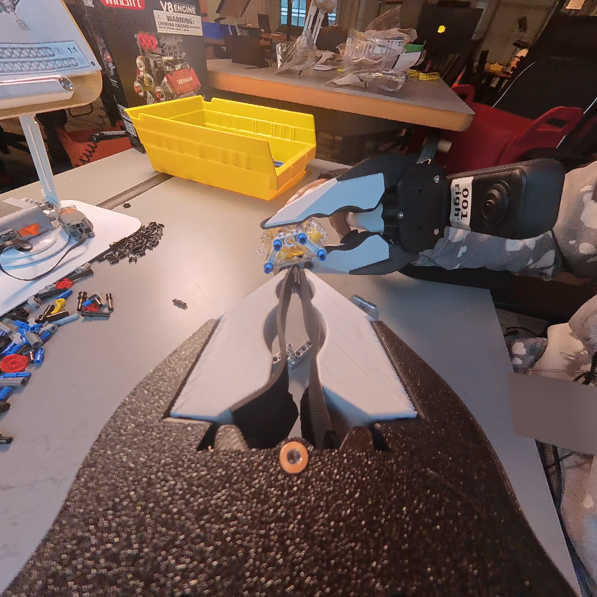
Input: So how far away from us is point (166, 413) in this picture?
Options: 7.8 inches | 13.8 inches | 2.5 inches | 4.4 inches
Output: 2.5 inches
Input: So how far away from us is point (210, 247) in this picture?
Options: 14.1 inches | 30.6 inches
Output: 14.1 inches
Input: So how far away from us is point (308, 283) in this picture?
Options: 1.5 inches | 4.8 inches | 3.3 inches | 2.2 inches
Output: 4.8 inches
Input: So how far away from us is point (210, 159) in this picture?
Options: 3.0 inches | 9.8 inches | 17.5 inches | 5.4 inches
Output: 17.5 inches
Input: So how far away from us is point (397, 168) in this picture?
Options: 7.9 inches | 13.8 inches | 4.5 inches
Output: 7.9 inches
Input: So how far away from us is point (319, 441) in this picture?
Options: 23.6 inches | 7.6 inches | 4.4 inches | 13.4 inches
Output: 7.6 inches
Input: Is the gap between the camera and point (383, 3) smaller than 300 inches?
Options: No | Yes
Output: Yes
